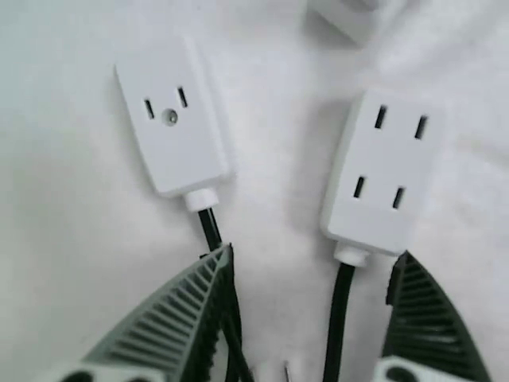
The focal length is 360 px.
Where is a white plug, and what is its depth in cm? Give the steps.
Pixel: (391, 139)
Opposite edges: (353, 265), (403, 100)
Apparent span = √((403 - 353)² + (265 - 100)²) = 172 px
Actual span ≈ 5.7 cm
Depth = focal length · actual span / apparent span = 360 · 5.7 / 172 = 11.9 cm
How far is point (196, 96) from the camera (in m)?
0.125
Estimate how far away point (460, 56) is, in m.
0.124
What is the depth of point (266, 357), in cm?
13.7
